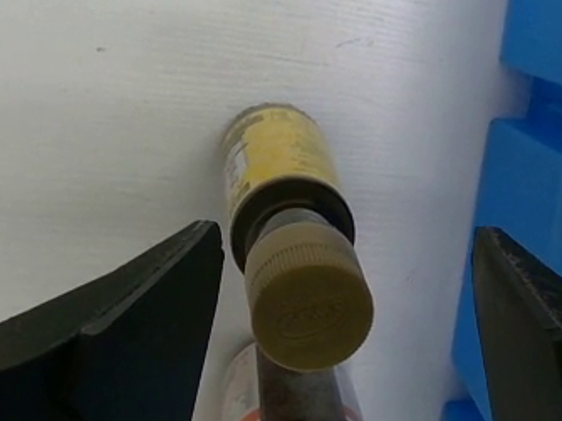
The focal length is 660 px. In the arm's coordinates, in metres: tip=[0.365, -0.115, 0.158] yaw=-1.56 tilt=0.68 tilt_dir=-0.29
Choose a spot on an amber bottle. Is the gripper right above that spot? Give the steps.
Amber bottle: pixel (282, 176)
Where the gripper would land: (337, 230)
Error right in the image ≈ -0.009 m
Error up in the image ≈ 0.004 m
Image right, in the arm's axes = (cos(yaw), sin(yaw)) = (cos(-1.56), sin(-1.56)) = (0.011, -1.000)
Image up, in the arm's axes = (-sin(yaw), cos(yaw)) = (1.000, 0.011)
Move = error right · image right + error up · image up = -0.009 · (0.011, -1.000) + 0.004 · (1.000, 0.011) = (0.004, 0.009) m
Goal = tip + move = (0.365, -0.115) + (0.004, 0.009) = (0.369, -0.106) m
Length of the move = √(0.004² + 0.009²) = 0.010 m
Lined up (within 0.02 m)? 0.010 < 0.02, so yes
